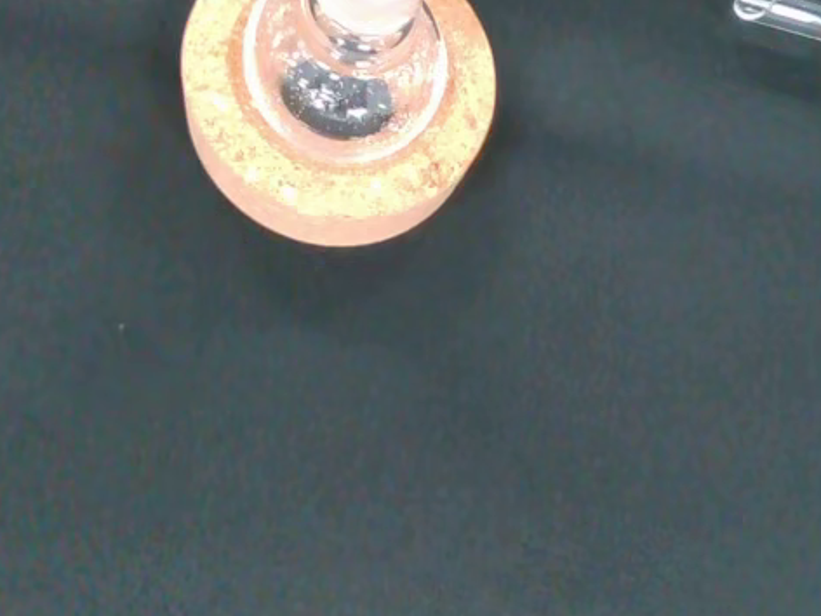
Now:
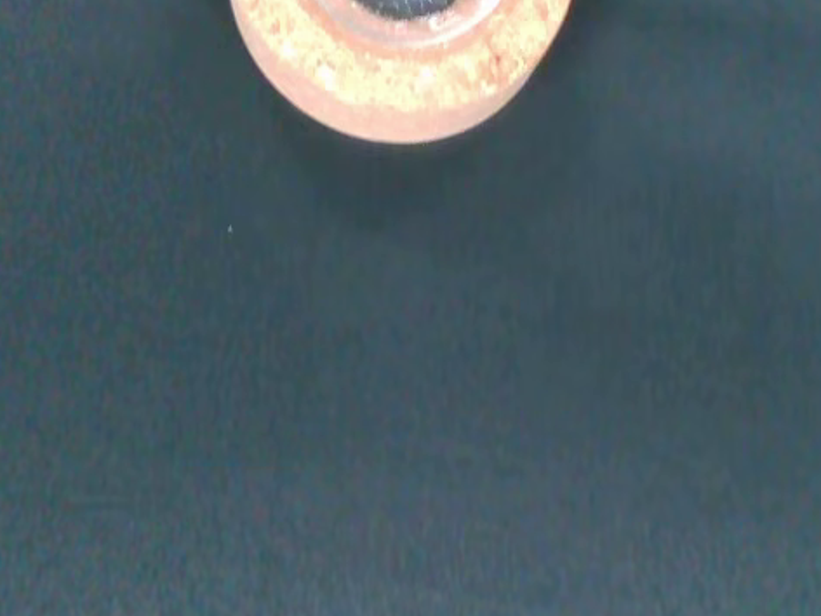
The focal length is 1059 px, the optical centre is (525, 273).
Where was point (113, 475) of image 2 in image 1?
[59, 551]
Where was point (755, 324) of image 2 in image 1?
[658, 415]
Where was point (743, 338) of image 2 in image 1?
[647, 427]
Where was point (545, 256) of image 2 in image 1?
[467, 351]
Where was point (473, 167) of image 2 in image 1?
[404, 270]
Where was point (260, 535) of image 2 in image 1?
[194, 608]
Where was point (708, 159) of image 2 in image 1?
[615, 266]
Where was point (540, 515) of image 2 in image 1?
[458, 592]
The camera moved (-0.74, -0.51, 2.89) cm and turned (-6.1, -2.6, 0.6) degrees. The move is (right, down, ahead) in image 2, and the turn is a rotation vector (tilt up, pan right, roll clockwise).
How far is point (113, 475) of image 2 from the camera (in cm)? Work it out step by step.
In image 1: (59, 551)
Lens distortion: small
With the camera's turn undone = (59, 551) rotated by (6.1, 2.6, -0.6) degrees = (127, 434)
Disparity in y = 434 - 475 = -41 px
Pixels from centre = 434 - 273 = 161 px
Depth = (focal length * move down - pixels from centre * move ahead) / disparity = (1059 * (-0.51) - 161 * 2.89) / (-41) = (-540.09 - 465.29) / (-41) = -1005.38 / (-41) = 24.5 cm
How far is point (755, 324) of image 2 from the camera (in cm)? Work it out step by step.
In image 1: (658, 415)
Lens distortion: small
With the camera's turn undone = (658, 415) rotated by (6.1, 2.6, -0.6) degrees = (707, 300)
Disparity in x = 707 - 755 = -48 px
Pixels from centre = 707 - 525 = 182 px
Depth = (focal length * move right - pixels from centre * move ahead) / disparity = (1059 * (-0.74) - 182 * 2.89) / (-48) = (-783.66 - 525.98) / (-48) = -1309.64 / (-48) = 27.3 cm
